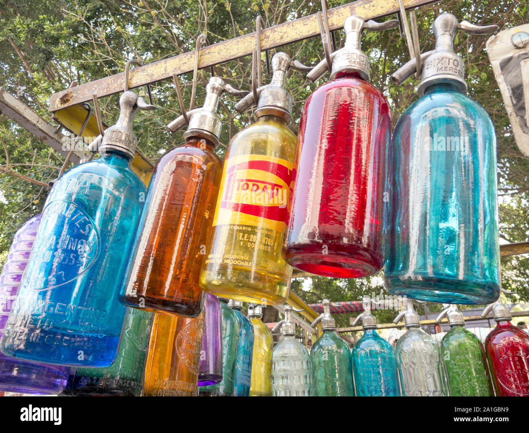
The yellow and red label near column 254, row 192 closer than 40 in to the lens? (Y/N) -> Y
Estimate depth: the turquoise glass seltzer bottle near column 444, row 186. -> 48.5 cm
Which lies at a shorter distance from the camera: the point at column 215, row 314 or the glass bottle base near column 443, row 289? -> The glass bottle base near column 443, row 289
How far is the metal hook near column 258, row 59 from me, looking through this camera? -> 63.9 cm
